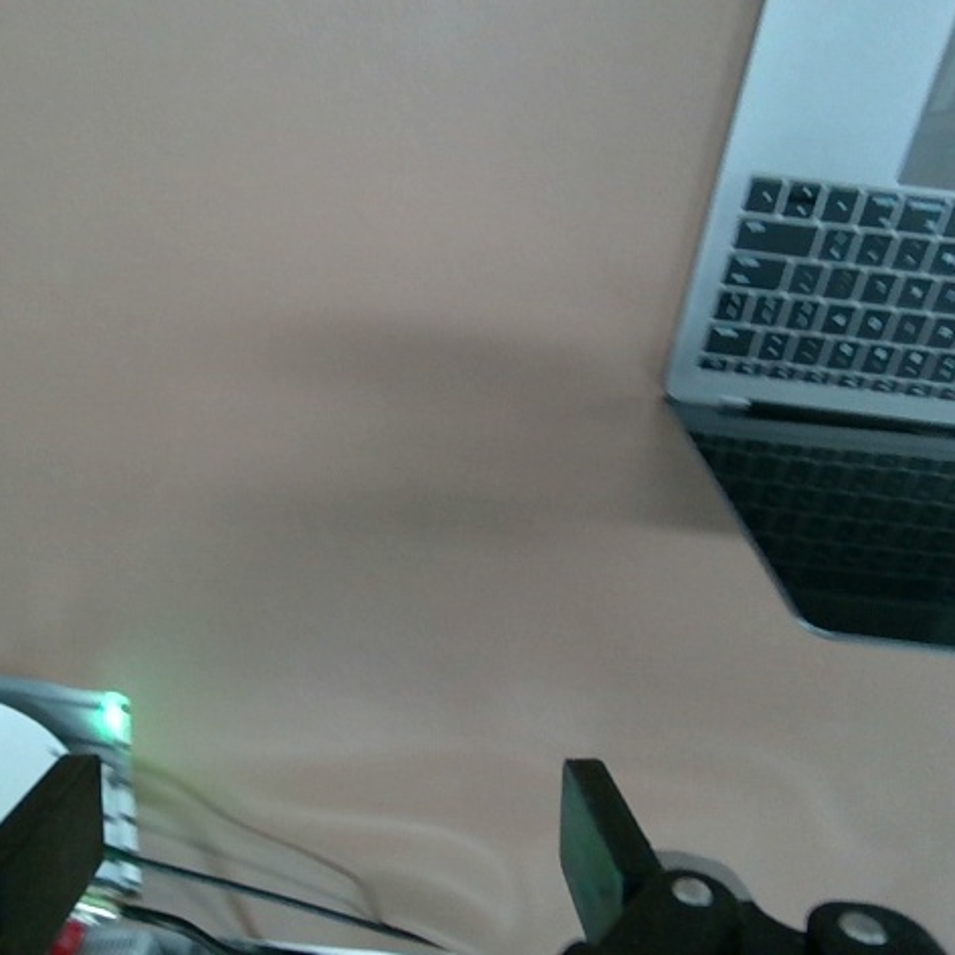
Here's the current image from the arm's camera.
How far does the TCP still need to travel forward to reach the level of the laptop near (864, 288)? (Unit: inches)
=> Close to 10 in.
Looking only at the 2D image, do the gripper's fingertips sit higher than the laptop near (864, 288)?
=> No.
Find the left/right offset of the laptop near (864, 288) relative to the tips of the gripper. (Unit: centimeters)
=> Looks like 26 cm right.
